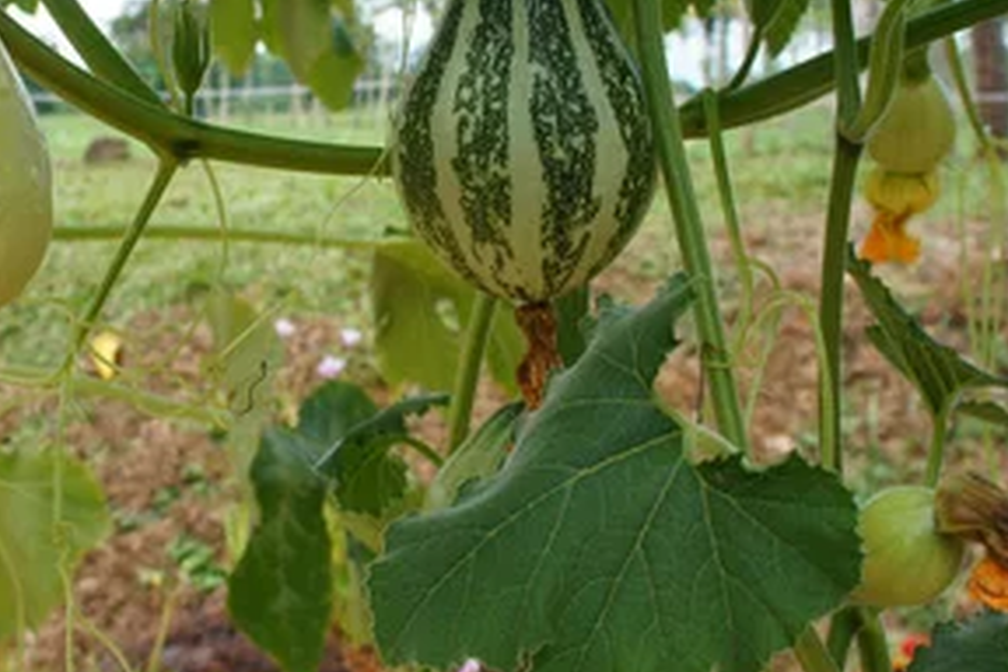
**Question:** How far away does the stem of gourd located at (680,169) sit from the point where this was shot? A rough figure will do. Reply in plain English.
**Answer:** The z-distance from the camera to the stem of gourd located at (680,169) is 23 in.

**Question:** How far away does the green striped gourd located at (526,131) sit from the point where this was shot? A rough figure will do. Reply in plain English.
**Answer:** The z-distance from the camera to the green striped gourd located at (526,131) is 25 in.

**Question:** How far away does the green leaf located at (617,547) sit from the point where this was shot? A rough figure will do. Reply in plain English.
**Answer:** The z-distance from the camera to the green leaf located at (617,547) is 21 in.

